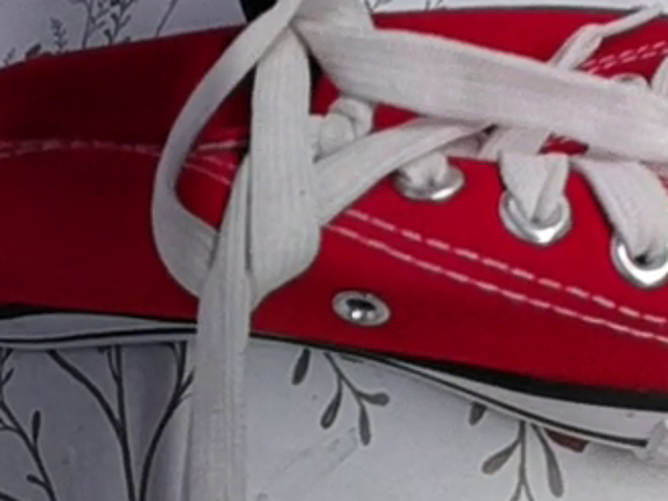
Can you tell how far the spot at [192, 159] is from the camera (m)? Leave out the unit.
0.097
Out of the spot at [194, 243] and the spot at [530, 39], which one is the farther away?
spot at [530, 39]
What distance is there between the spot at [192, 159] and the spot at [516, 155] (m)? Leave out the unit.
0.046
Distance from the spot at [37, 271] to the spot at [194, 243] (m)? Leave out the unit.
0.032
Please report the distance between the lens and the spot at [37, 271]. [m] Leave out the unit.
0.109
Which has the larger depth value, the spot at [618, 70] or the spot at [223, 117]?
spot at [618, 70]
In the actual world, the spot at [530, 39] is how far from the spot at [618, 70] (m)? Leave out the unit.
0.019
